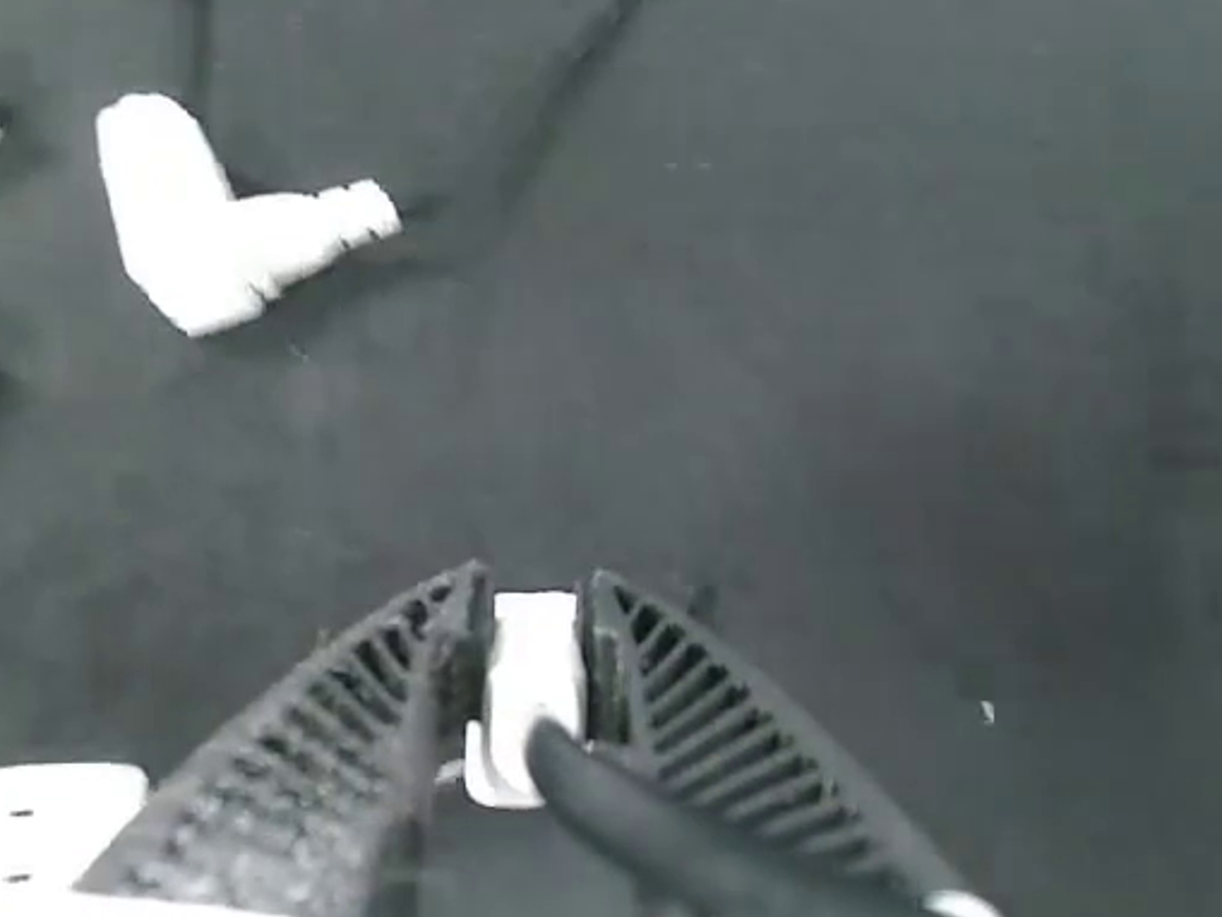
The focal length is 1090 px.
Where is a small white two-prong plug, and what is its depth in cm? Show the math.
Position in the image: (526, 699)
Edge pixels: (483, 699), (584, 699)
Size in pixels = 584 - 483 = 101 px
Real size: about 1.1 cm
Distance = focal length * real size / size in pixels = 1090 * 1.1 / 101 = 11.9 cm
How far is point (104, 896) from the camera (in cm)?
7.7
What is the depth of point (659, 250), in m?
0.268
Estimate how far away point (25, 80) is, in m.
0.291
